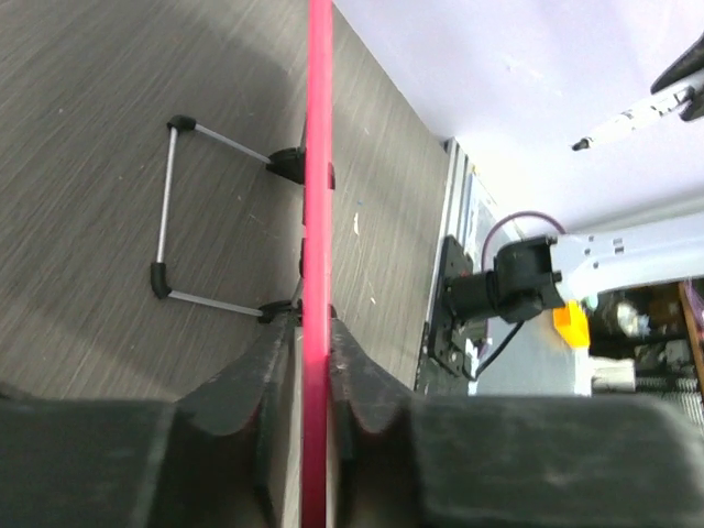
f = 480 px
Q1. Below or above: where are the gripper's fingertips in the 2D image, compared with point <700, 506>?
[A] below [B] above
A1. B

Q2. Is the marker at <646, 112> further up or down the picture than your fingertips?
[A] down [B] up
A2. B

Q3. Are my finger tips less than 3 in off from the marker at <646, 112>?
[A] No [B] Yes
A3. A

